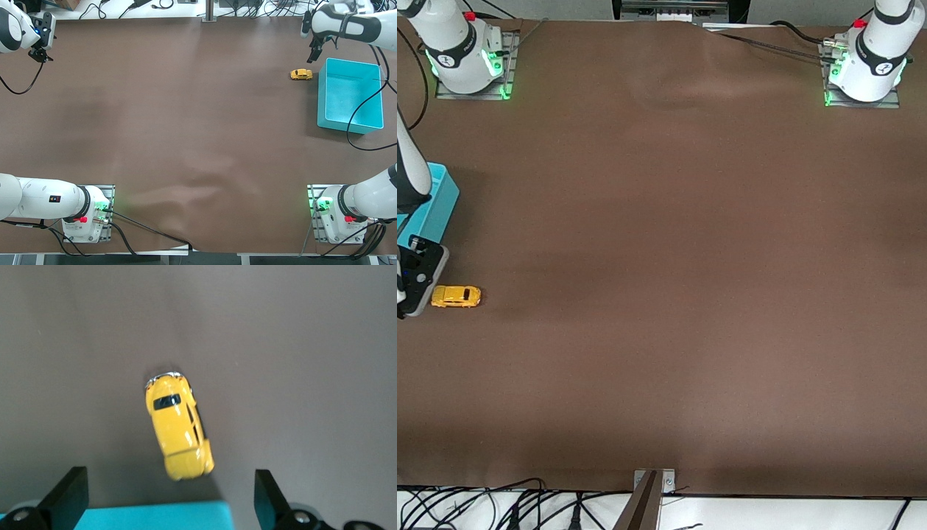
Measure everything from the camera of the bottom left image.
1. If the hand keeps moving straight where it points, how far until the fingertips are level with the car at (178,427)?
Options: 5.0 centimetres | 9.8 centimetres | 3.5 centimetres | 7.0 centimetres
9.8 centimetres
